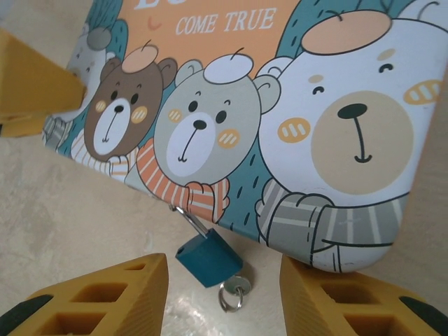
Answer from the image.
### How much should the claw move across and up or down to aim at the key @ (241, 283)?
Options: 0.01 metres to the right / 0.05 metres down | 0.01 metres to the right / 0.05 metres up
0.01 metres to the right / 0.05 metres down

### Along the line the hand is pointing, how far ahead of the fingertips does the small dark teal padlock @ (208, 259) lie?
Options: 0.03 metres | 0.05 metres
0.03 metres

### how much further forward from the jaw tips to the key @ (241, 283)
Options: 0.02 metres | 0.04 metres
0.04 metres

